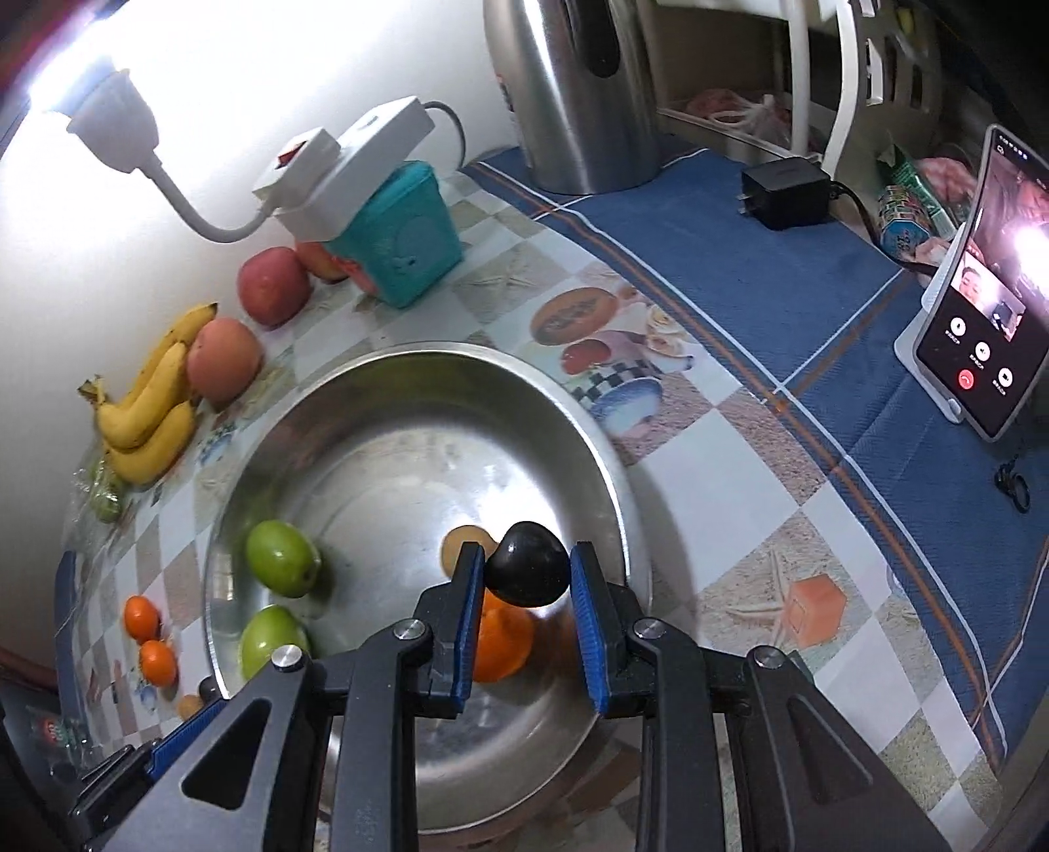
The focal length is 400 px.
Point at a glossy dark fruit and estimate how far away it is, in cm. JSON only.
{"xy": [526, 572], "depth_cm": 11.5}
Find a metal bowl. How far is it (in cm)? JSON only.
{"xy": [417, 442], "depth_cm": 20.9}
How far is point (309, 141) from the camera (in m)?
0.144
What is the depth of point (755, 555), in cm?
14.1
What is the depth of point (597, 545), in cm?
14.7
